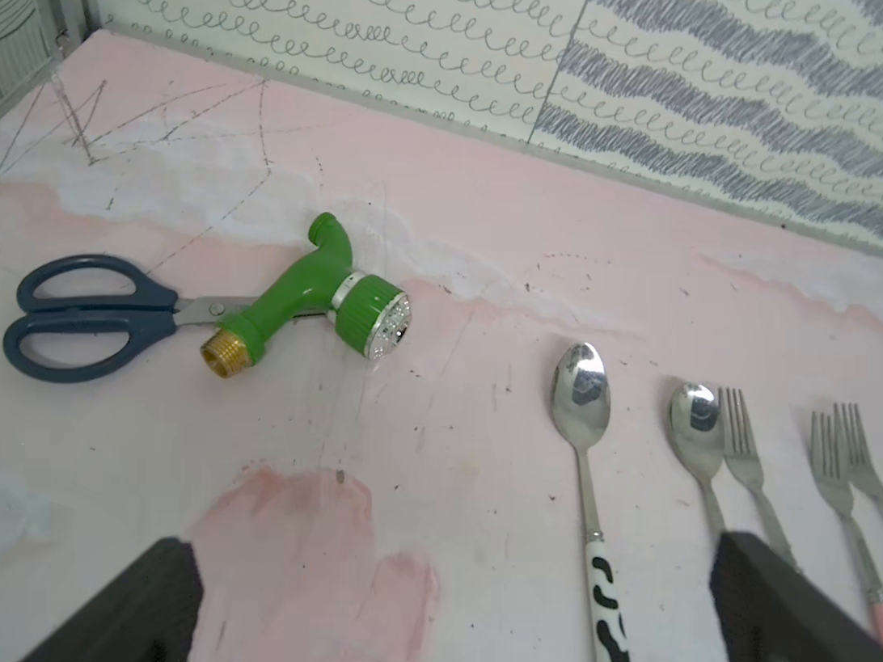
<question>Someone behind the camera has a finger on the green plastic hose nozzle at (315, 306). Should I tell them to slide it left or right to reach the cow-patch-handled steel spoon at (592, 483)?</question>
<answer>right</answer>
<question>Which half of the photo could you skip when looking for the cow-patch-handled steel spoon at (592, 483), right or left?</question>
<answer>left</answer>
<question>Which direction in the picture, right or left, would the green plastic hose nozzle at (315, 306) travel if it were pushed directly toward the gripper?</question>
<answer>right</answer>
